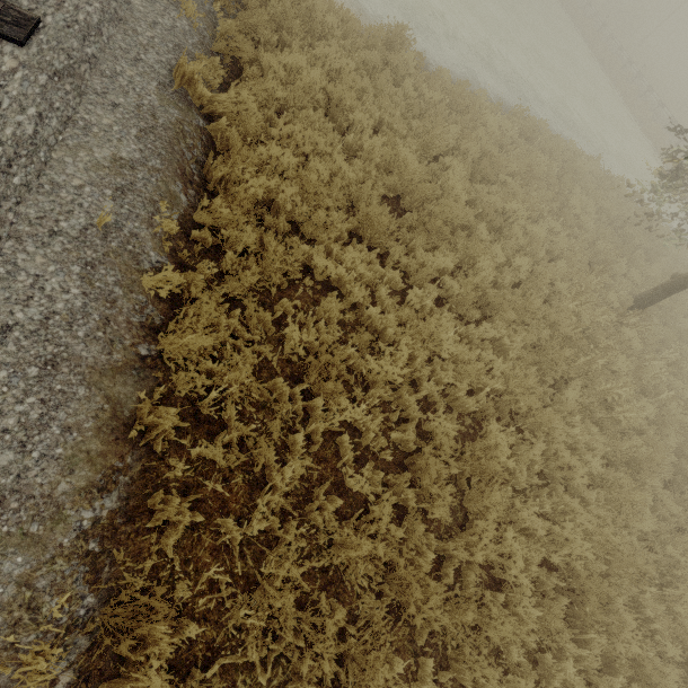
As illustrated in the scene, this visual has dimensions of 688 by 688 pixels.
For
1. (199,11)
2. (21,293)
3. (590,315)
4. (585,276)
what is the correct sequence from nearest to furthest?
(21,293) < (199,11) < (590,315) < (585,276)

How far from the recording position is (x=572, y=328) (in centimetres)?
710

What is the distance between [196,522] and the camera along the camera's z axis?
342cm

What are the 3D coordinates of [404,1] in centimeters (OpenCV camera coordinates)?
(219, -1237, 1279)

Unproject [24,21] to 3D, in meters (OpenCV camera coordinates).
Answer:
(-3.44, -3.47, 3.83)

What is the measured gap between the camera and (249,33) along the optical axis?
6499 millimetres

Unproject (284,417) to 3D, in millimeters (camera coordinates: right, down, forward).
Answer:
(-689, 859, 4231)

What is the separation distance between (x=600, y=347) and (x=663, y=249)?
8752 millimetres

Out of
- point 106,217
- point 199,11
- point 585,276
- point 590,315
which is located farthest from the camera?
point 585,276

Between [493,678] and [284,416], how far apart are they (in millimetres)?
3654

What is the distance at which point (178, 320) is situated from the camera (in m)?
3.69

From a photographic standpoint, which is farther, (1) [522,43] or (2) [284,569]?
(1) [522,43]

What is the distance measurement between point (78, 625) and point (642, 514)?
8240 mm

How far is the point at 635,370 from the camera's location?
26.8 ft

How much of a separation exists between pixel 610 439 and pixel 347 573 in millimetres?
6069

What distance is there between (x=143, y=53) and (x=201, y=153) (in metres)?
1.45

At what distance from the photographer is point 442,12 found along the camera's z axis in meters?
14.7

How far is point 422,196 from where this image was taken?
6.73 metres

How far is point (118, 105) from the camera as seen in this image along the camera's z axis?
4221 mm

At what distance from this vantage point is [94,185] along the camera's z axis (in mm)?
3683

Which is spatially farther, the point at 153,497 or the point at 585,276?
the point at 585,276

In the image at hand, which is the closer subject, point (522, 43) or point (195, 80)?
point (195, 80)

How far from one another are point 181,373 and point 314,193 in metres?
3.55
